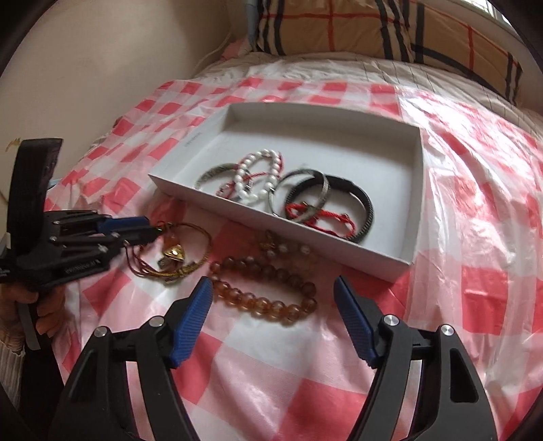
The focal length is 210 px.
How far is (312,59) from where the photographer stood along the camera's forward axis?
1.846 feet

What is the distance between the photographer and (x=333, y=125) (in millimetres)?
243

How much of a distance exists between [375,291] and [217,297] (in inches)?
4.68

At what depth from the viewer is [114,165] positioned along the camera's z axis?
1.070 ft

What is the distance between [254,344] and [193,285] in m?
0.072

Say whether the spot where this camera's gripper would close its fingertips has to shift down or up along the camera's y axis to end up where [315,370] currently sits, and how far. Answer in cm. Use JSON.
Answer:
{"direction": "down", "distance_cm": 5.5}

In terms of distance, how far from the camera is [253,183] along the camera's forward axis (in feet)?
0.723

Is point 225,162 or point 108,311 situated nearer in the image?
point 108,311

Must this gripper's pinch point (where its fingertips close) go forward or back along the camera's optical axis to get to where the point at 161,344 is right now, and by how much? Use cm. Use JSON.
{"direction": "back", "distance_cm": 6.6}

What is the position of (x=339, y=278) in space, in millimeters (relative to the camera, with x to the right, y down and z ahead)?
(36, 27, 105)

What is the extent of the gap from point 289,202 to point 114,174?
1.110 feet

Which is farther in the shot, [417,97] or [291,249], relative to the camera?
[417,97]

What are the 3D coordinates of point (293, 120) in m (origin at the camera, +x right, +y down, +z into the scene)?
(0.029, -0.151, 0.267)

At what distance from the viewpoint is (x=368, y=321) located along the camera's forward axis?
0.073 meters

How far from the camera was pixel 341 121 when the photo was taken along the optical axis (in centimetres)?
23.4

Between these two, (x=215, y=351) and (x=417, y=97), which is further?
(x=417, y=97)

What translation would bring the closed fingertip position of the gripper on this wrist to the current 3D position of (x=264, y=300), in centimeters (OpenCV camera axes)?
(-0.7, 1.5, 1.2)

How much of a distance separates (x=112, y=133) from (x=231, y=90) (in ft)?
1.259

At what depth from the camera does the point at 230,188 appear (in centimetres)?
21.5

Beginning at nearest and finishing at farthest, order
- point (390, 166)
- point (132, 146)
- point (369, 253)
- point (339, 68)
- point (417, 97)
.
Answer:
point (369, 253) → point (390, 166) → point (417, 97) → point (132, 146) → point (339, 68)

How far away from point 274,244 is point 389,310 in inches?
4.04

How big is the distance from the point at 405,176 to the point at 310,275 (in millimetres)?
149

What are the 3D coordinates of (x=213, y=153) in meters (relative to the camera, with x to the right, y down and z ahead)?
(-0.083, -0.106, 0.275)

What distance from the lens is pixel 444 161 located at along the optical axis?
0.176m

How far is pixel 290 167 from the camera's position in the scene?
224 mm

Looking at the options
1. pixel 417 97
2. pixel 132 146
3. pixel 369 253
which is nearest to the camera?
pixel 369 253

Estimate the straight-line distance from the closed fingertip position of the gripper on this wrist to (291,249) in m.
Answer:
0.038
